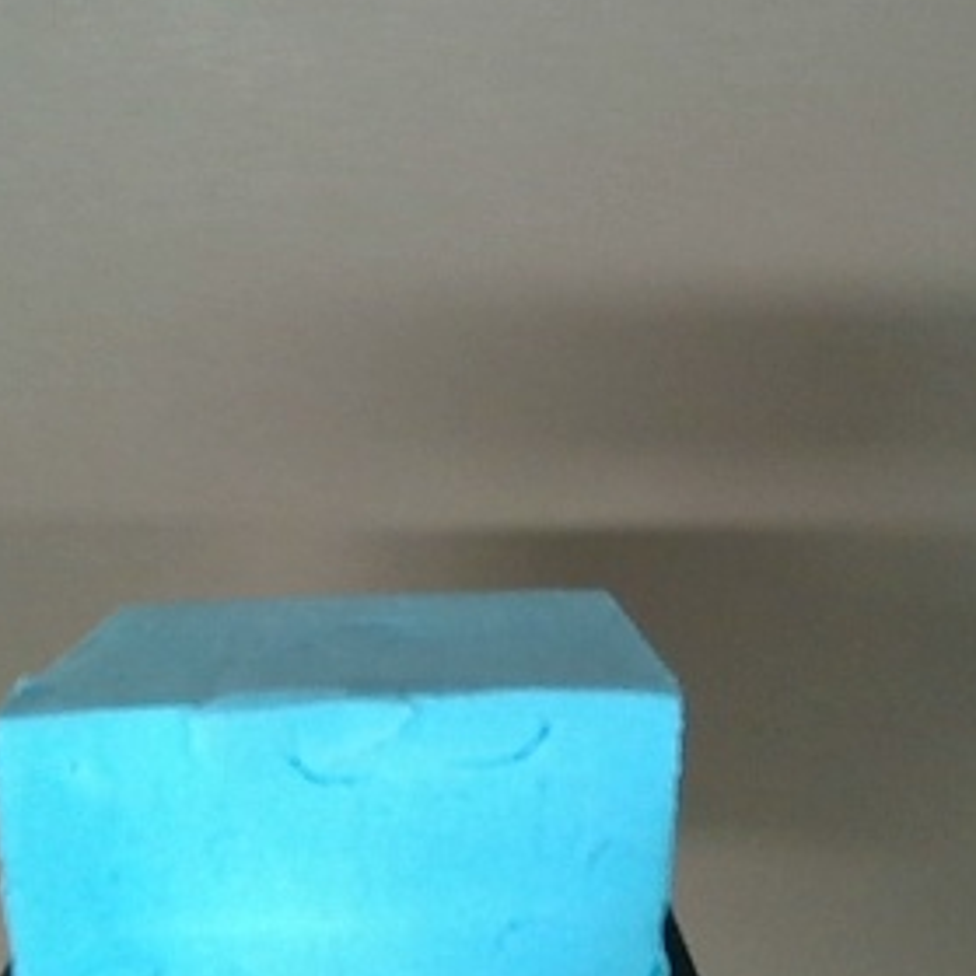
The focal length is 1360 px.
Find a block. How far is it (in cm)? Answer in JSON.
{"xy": [334, 851], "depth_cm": 11.8}
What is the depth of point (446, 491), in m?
0.28
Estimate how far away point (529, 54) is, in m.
0.25
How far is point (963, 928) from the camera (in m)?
0.29
